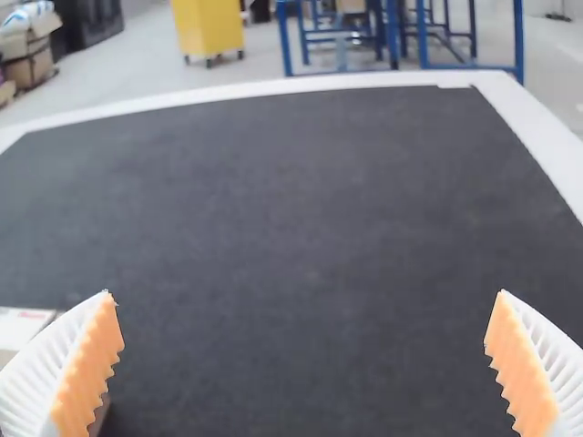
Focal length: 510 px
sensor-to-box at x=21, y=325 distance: 0.3 m
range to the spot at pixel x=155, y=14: 7.9 m
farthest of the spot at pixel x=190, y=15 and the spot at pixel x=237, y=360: The spot at pixel x=190, y=15
